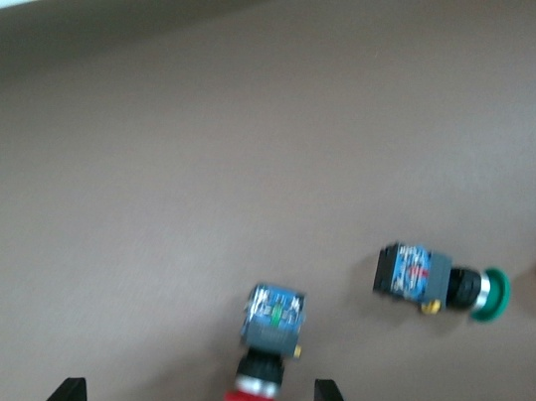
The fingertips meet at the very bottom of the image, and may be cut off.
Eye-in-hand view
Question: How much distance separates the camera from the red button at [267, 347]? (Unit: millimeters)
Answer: The depth is 242 millimeters.

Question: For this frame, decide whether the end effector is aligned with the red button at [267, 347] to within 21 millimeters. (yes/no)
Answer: no

